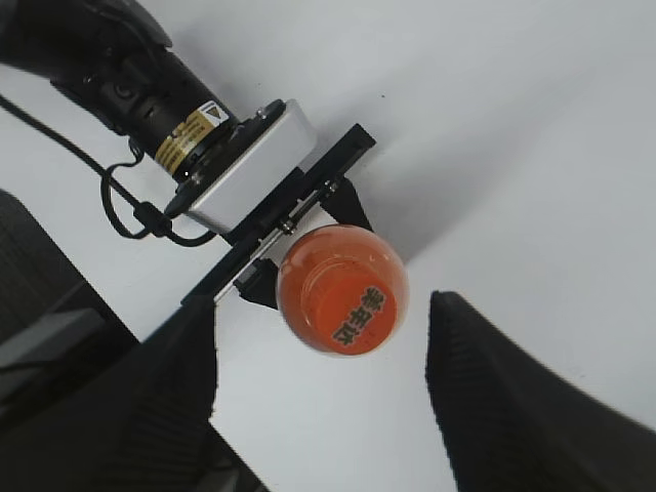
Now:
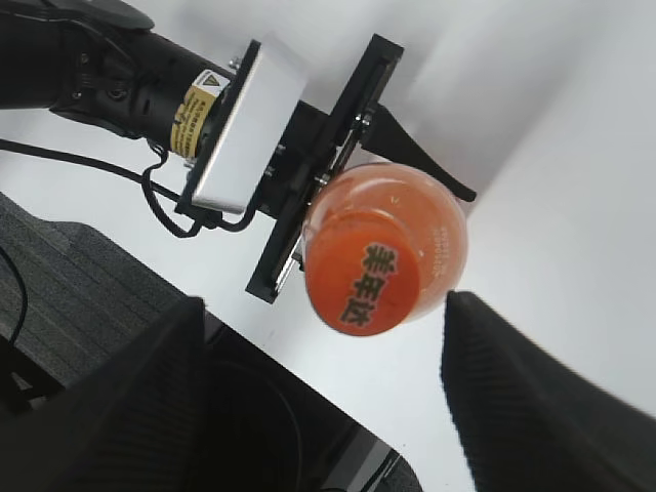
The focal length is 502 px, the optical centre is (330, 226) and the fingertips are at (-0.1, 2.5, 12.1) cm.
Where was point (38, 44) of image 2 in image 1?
[77, 26]
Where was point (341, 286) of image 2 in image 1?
[341, 312]
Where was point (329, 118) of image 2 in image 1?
[304, 178]
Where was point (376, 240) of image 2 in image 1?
[374, 284]
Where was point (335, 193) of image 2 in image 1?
[318, 241]
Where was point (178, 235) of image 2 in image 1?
[124, 235]
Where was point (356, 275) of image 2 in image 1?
[354, 306]
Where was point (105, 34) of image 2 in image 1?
[145, 43]
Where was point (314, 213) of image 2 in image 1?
[296, 253]
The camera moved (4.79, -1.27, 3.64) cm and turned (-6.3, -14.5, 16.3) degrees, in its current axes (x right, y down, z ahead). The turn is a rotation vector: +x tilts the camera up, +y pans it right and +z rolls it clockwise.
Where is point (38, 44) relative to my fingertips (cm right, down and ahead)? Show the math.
Same point in image 1: (77, 26)
Lens distortion: small
Without the rotation = (77, 26) rotated by (6.3, 14.5, -16.3) degrees = (164, 42)
Parallax in x = 164 - 38 = 126 px
Pixels from centre = 164 - 330 = -166 px
Depth = (focal length * move right - pixels from centre * move ahead) / parallax = (502 * 4.79 - (-166) * 3.64) / 126 = (2404.58 - (-604.24)) / 126 = 3008.82 / 126 = 23.9 cm
Right of the camera = (x - centre x) * depth / focal length = (38 - 330) * 23.9 / 502 = -13.9 cm
Down from the camera = (y - centre y) * depth / focal length = (44 - 226) * 23.9 / 502 = -8.7 cm
From the fingertips = (right, down, depth) - fingertips = (-13.9, -8.7, 23.9) - (-0.1, 2.5, 12.1) = (-13.8, -11.2, 11.8) cm
If I closed now, would that point be between the fingertips? no
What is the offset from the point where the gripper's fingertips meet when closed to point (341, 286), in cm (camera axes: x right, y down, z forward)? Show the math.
Same point in image 1: (341, 312)
Lens distortion: small
Without the rotation = (341, 312) rotated by (6.3, 14.5, -16.3) degrees = (486, 234)
Parallax in x = 486 - 341 = 145 px
Pixels from centre = 486 - 330 = 156 px
Depth = (focal length * move right - pixels from centre * move ahead) / parallax = (502 * 4.79 - 156 * 3.64) / 145 = (2404.58 - 567.84) / 145 = 1836.74 / 145 = 12.7 cm
Right of the camera = (x - centre x) * depth / focal length = (341 - 330) * 12.7 / 502 = 0.3 cm
Down from the camera = (y - centre y) * depth / focal length = (286 - 226) * 12.7 / 502 = 1.5 cm
From the fingertips = (right, down, depth) - fingertips = (0.3, 1.5, 12.7) - (-0.1, 2.5, 12.1) = (0.4, -1.0, 0.6) cm
If I closed now, would that point be between the fingertips? maybe
